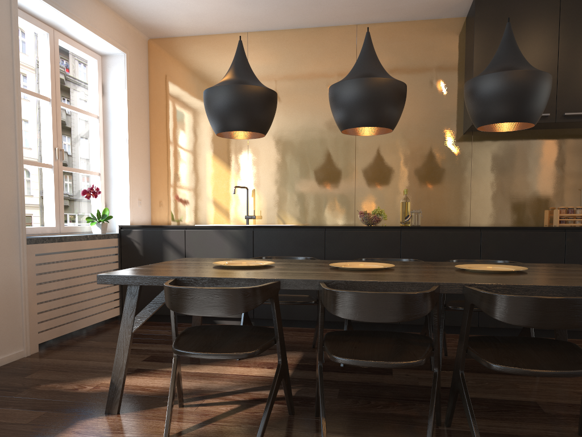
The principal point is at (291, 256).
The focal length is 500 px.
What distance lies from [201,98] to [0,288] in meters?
2.78

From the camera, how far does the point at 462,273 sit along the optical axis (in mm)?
2453

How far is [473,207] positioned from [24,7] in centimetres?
404

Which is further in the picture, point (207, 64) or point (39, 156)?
point (39, 156)

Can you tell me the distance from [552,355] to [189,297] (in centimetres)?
148

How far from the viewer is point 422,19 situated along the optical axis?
4.65 meters

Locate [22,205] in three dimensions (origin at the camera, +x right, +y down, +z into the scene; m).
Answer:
(-1.82, -0.34, 3.40)

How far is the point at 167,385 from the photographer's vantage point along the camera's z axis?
113 inches

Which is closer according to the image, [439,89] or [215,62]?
[439,89]

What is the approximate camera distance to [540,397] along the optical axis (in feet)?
8.78

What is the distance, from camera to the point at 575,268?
8.91 ft

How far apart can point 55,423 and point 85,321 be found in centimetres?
192

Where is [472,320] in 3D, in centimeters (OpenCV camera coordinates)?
(148, 52, 409)

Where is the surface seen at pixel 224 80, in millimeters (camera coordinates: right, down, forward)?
(-358, -941, 2693)

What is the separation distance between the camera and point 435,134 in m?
4.71

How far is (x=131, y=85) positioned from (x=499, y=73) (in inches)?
143

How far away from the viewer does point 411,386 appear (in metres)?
2.86

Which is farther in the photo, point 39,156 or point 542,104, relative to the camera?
point 39,156

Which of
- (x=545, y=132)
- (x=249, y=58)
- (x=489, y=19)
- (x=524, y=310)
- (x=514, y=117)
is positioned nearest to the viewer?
(x=524, y=310)

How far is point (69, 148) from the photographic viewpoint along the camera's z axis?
4710 cm

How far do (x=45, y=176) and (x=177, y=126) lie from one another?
22.3 meters

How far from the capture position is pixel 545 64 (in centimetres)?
407

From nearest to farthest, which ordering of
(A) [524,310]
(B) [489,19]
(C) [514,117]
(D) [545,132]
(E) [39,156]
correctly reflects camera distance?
(A) [524,310] < (C) [514,117] < (B) [489,19] < (D) [545,132] < (E) [39,156]
